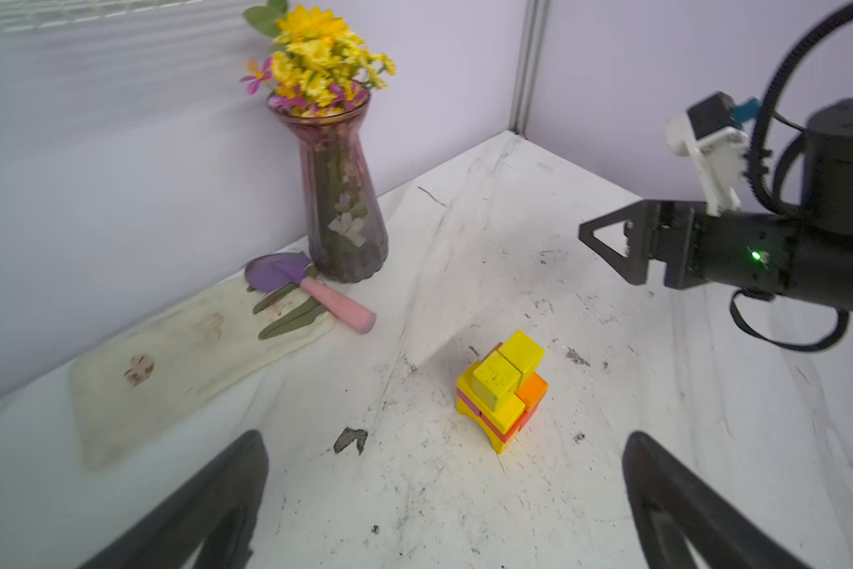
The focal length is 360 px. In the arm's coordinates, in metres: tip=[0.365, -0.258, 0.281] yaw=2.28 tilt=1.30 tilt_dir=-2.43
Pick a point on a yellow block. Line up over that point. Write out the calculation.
Yellow block: at (525, 353)
Where the gripper would land: below the image
Gap right in the image ≈ 0.068 m
Gap up in the image ≈ 0.138 m
Image right, in the arm's axes = (cos(yaw), sin(yaw)) = (cos(2.28), sin(2.28)) = (-0.651, 0.759)
Image up, in the arm's axes = (-sin(yaw), cos(yaw)) = (-0.759, -0.651)
Move = gap right · image right + gap up · image up = 0.068 · (-0.651, 0.759) + 0.138 · (-0.759, -0.651) = (-0.149, -0.038) m
New position = tip + move = (0.365, -0.258) + (-0.149, -0.038) = (0.216, -0.296) m
Length of the move = √((-0.149)² + (-0.038)²) = 0.154 m
Already lined up (within 0.02 m)? 0.154 ≥ 0.02, so no
